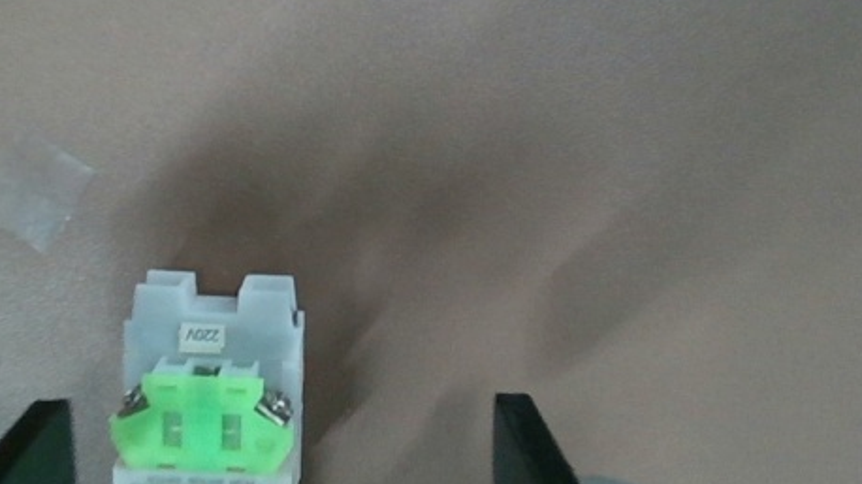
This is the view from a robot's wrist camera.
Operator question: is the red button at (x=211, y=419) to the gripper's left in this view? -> Yes.
